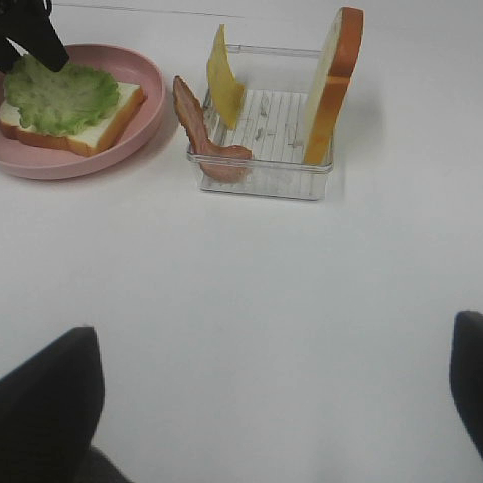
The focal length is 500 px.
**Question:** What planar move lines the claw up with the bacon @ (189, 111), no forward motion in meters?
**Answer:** Shift it 0.063 m left and 0.005 m up.

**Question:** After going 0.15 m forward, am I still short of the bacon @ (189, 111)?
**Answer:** Yes

